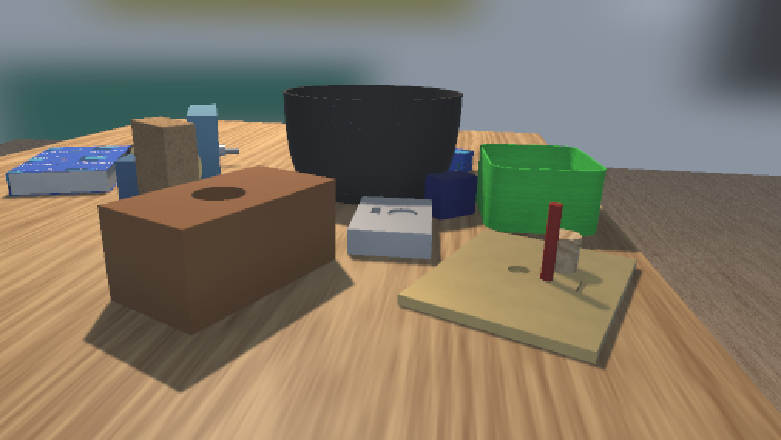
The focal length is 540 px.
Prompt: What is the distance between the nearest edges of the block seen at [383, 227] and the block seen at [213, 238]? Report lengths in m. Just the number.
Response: 0.016

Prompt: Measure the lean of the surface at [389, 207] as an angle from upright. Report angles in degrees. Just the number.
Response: 86

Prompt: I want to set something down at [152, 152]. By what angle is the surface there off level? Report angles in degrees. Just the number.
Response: 90

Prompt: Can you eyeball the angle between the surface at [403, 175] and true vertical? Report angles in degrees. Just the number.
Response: 15

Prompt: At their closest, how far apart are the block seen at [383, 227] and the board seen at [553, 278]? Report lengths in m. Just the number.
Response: 0.019

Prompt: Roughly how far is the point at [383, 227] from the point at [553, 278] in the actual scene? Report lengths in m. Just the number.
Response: 0.155

